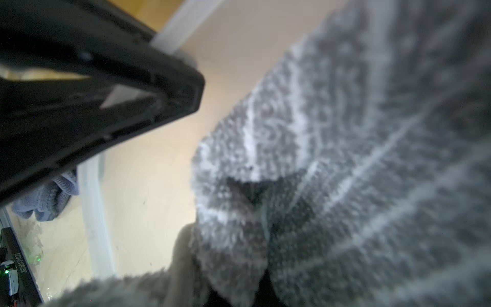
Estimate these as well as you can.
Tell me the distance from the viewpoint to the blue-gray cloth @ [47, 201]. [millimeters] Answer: 197
